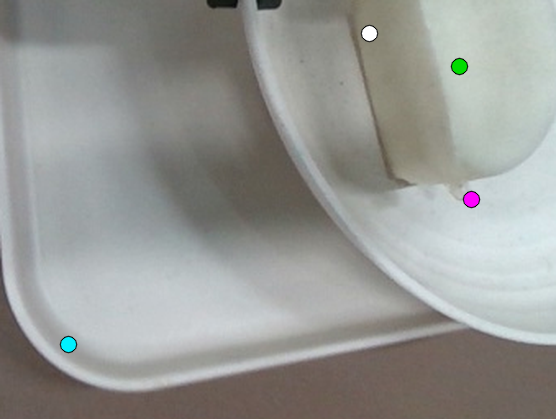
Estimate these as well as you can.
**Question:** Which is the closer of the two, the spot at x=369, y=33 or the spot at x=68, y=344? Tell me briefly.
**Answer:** The spot at x=68, y=344 is closer.

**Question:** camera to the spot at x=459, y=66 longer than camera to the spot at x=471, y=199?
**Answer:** Nope.

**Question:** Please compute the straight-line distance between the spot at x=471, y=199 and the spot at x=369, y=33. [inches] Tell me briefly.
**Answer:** Looks like 2.3 inches.

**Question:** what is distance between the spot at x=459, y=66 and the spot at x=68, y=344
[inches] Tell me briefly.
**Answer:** Roughly 4.8 inches.

